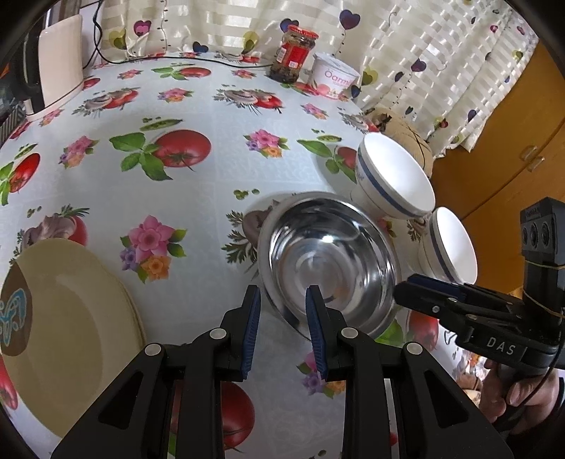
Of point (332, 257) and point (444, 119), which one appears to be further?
point (444, 119)

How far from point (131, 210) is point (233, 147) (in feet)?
0.43

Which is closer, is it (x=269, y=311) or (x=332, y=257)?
(x=269, y=311)

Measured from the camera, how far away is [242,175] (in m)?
0.21

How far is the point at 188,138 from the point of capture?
21.6cm

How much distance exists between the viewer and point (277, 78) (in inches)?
14.61

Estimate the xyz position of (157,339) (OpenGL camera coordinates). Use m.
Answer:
(-0.087, -0.072, -0.123)

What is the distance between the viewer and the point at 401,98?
605mm

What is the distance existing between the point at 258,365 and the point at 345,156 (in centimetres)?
29.3

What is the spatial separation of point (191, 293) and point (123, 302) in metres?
0.05

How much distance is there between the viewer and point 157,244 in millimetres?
154

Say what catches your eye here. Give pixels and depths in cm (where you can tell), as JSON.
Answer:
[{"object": "steel bowl", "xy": [330, 260], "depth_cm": 18.4}, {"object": "yoghurt tub", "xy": [334, 78], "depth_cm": 36.6}, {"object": "white kettle", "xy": [60, 67]}, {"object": "red-lidded jar", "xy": [295, 53], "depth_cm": 31.6}]

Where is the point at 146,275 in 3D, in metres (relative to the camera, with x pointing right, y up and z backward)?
(-0.102, -0.029, -0.140)

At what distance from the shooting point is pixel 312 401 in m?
0.14

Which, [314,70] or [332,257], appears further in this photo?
[314,70]

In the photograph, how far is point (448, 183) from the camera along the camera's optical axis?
2.486ft

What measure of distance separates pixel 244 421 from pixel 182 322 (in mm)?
87

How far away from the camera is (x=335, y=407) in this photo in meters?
0.14
